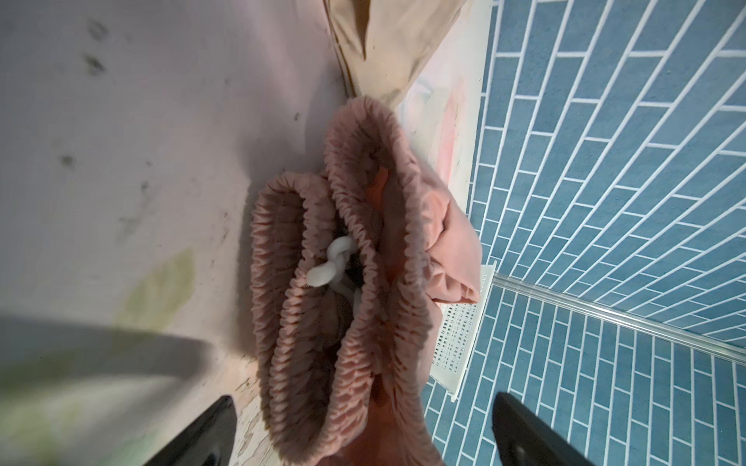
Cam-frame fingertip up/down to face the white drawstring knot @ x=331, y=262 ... Up
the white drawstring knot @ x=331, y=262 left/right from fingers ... 0.4 in left
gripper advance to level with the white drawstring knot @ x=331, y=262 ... 0.7 in
